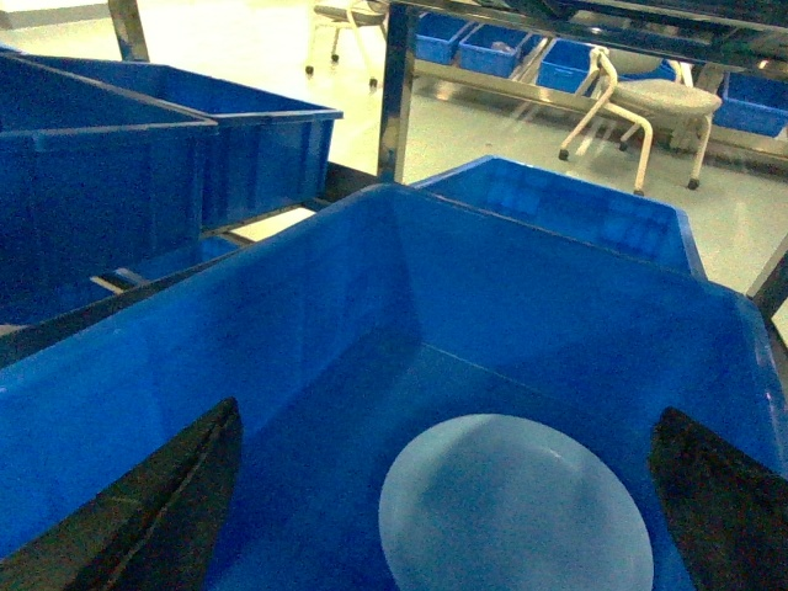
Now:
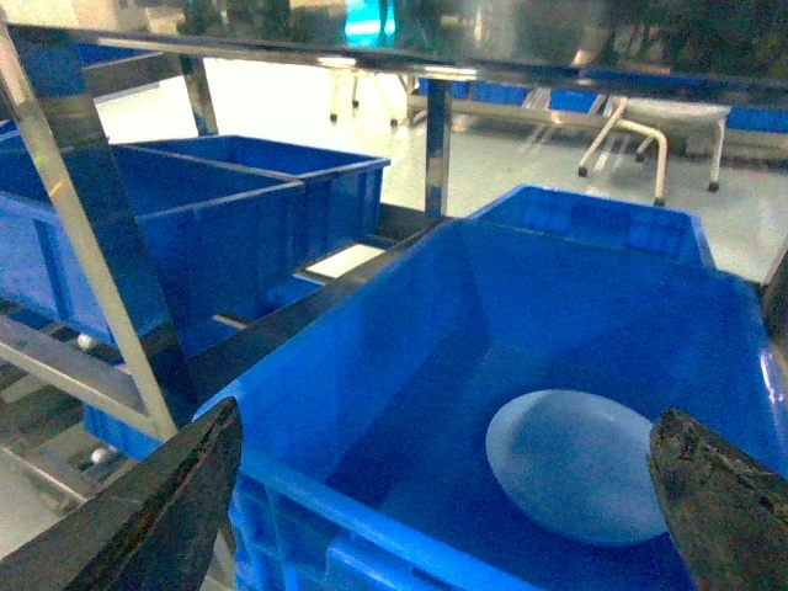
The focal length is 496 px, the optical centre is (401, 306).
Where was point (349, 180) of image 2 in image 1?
[286, 129]
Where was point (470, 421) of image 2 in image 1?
[376, 453]
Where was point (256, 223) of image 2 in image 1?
[144, 166]
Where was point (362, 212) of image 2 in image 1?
[304, 170]
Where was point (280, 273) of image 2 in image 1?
[184, 233]
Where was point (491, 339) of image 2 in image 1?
[425, 339]
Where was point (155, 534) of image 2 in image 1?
on the gripper
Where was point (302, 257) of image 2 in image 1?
[218, 216]
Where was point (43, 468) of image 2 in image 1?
out of view
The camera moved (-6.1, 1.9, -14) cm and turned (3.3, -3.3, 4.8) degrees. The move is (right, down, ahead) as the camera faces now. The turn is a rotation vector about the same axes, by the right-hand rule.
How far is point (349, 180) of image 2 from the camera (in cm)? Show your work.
Same point in image 1: (286, 129)
Lens distortion: small
Corrected for the turn = (286, 129) rotated by (-3.3, 3.3, -4.8) degrees = (305, 171)
Disparity in x = 305 - 349 = -44 px
Pixels from centre = 305 - 401 = -96 px
Depth = (focal length * move right - pixels from centre * move ahead) / disparity = (496 * (-6.1) - (-96) * (-14)) / (-44) = (-3025.6 - 1344) / (-44) = -4369.6 / (-44) = 99.3 cm
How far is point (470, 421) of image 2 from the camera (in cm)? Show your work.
Same point in image 1: (376, 453)
Lens distortion: small
Corrected for the turn = (376, 453) rotated by (-3.3, 3.3, -4.8) degrees = (418, 485)
Disparity in y = 485 - 421 = 64 px
Pixels from centre = 485 - 306 = 179 px
Depth = (focal length * move down - pixels from centre * move ahead) / disparity = (496 * 1.9 - 179 * (-14)) / 64 = (942.4 - (-2506)) / 64 = 3448.4 / 64 = 53.9 cm
